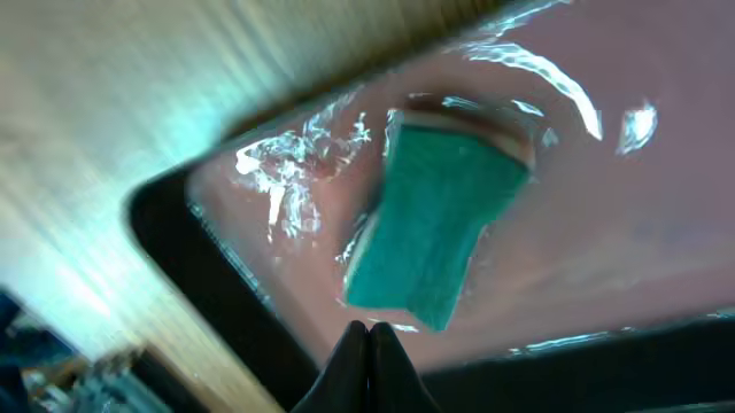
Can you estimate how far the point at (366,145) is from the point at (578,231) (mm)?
101
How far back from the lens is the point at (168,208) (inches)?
6.9
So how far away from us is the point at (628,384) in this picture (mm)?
178
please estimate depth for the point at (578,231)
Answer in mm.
165
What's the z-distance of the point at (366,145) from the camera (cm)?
16.0
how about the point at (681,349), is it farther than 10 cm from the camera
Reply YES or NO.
YES
